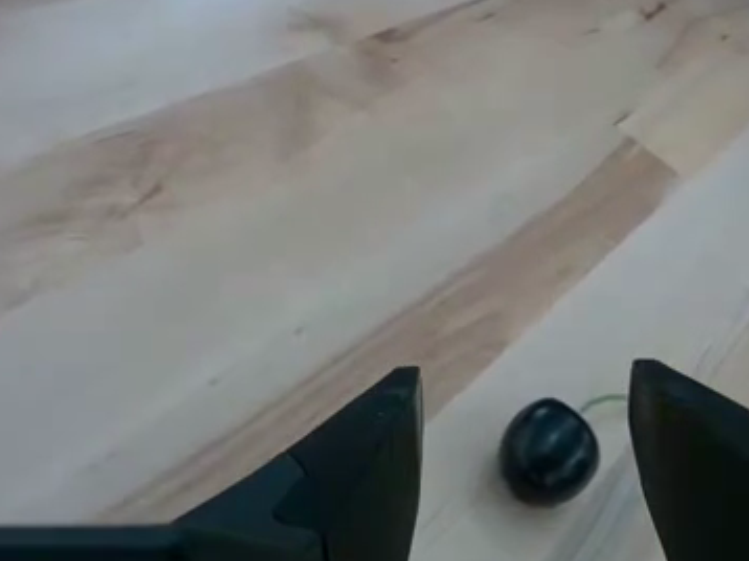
The berry is on the left or the right of the end effector?
Answer: right
Along the gripper's pointing direction, would the berry lie beyond a 10 cm advance? Answer yes or no.
Answer: no
